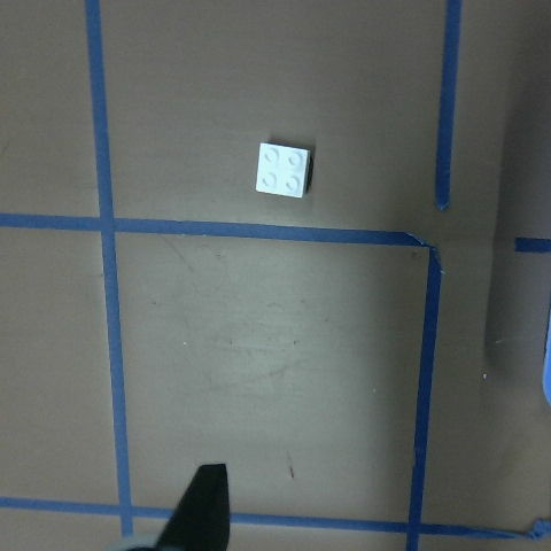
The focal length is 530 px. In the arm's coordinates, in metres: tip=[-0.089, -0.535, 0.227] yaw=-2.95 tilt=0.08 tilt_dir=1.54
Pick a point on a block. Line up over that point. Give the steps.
Block: at (284, 165)
Spot straight below the gripper: (376, 292)
Gap right in the image ≈ -0.062 m
Gap up in the image ≈ 0.094 m
Image right, in the arm's axes = (cos(yaw), sin(yaw)) = (cos(-2.95), sin(-2.95)) = (-0.982, -0.190)
Image up, in the arm's axes = (-sin(yaw), cos(yaw)) = (0.190, -0.982)
Move = gap right · image right + gap up · image up = -0.062 · (-0.982, -0.190) + 0.094 · (0.190, -0.982) = (0.079, -0.081) m
New position = tip + move = (-0.089, -0.535) + (0.079, -0.081) = (-0.010, -0.616) m
Length of the move = √(0.079² + (-0.081)²) = 0.113 m
Lined up before moving (within 0.02 m)? 0.113 ≥ 0.02, so no
